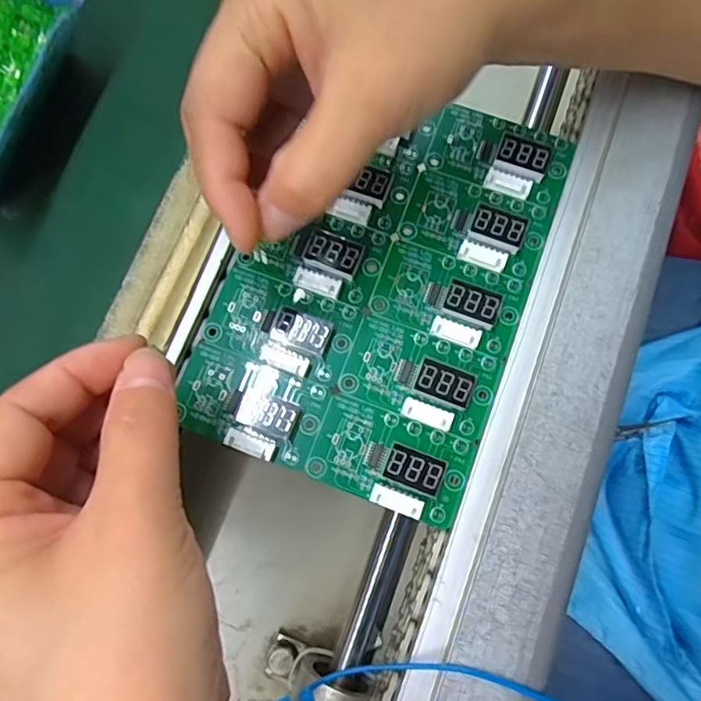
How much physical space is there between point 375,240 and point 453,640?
0.16 metres

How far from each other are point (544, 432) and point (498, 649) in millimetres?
80

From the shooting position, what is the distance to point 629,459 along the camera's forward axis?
1.230 ft

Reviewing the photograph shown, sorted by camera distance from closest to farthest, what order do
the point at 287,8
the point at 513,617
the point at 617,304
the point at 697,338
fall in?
the point at 287,8 < the point at 513,617 < the point at 617,304 < the point at 697,338

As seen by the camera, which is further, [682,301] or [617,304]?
[682,301]

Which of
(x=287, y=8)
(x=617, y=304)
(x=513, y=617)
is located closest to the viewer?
(x=287, y=8)

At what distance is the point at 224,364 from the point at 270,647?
17.2 cm

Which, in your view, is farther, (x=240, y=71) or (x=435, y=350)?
(x=435, y=350)

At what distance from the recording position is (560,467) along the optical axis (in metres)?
0.21

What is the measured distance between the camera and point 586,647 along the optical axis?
362 mm

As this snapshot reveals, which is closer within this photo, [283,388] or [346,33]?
[346,33]

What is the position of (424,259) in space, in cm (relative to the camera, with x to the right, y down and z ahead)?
(3.2, -4.0, 24.2)

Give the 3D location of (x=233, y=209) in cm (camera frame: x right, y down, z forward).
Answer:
(-3.7, -4.4, 17.4)

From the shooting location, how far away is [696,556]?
12.13 inches

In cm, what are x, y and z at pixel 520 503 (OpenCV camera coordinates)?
(6.4, 5.8, 20.9)

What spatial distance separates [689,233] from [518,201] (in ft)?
1.50

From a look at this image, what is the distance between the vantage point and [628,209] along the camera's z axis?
23.6 centimetres

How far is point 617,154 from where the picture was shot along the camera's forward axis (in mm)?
243

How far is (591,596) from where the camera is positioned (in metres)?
0.36

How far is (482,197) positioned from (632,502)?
231 millimetres

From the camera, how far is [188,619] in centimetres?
13.5

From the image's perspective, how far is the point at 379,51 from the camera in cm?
15.6

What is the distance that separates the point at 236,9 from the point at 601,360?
0.18 meters
